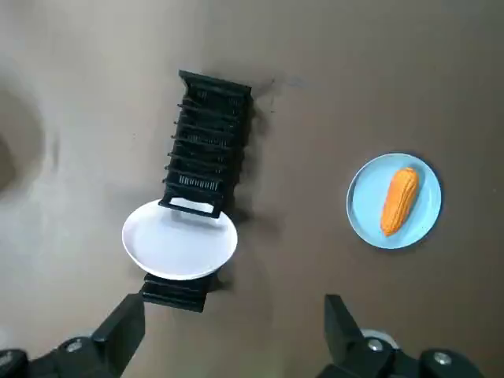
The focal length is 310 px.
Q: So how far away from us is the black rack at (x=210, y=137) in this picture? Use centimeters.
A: 54.1
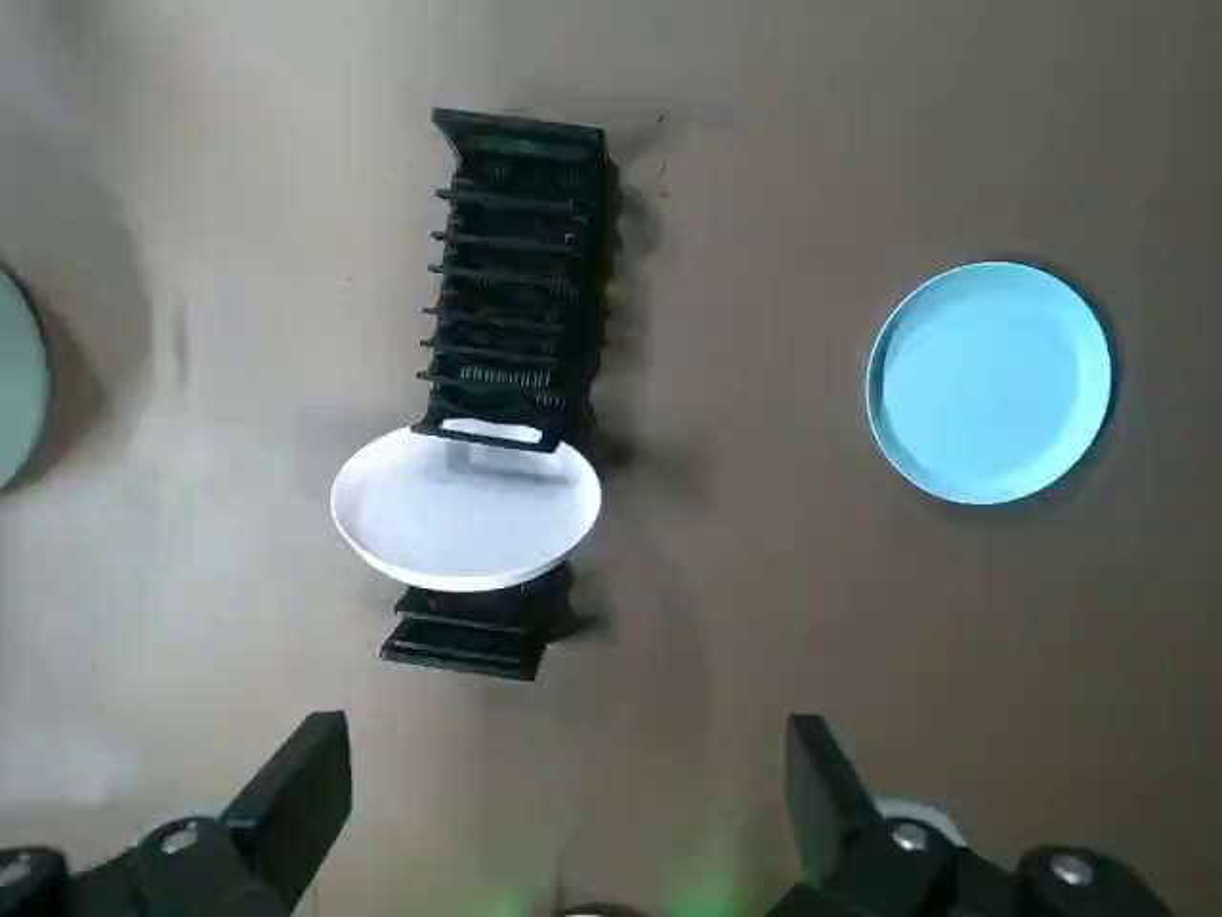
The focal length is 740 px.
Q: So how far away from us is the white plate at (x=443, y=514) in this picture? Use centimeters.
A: 52.4
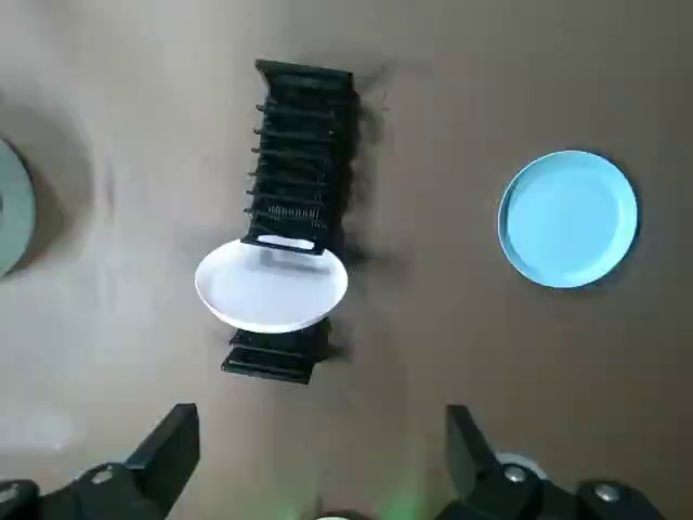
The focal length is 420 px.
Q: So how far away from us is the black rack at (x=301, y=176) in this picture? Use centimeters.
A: 55.9
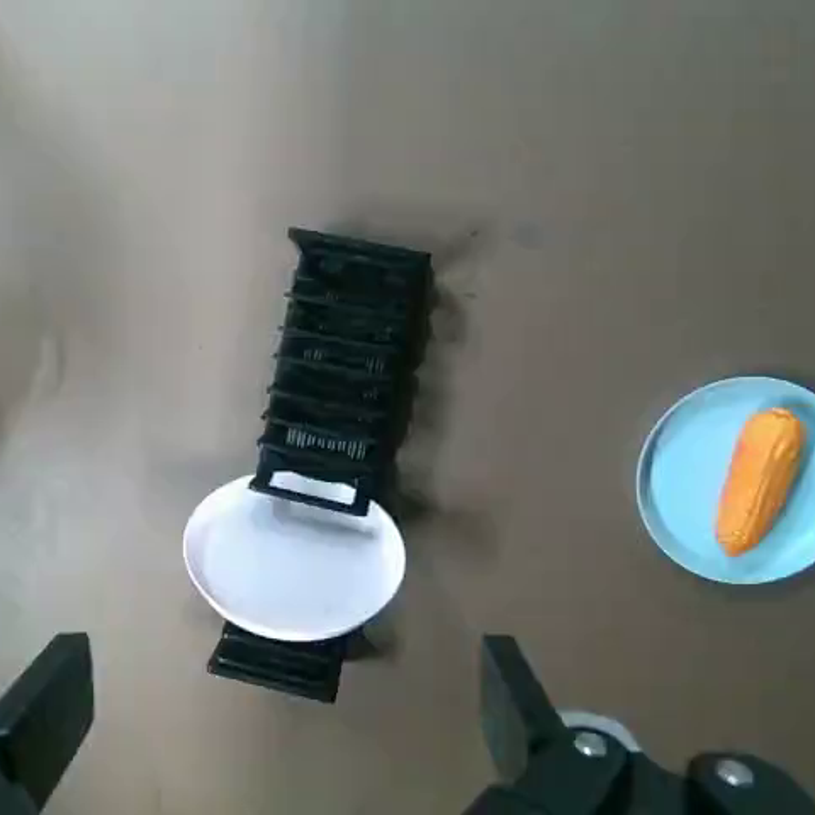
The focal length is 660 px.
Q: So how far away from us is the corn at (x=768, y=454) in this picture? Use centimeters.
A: 54.0
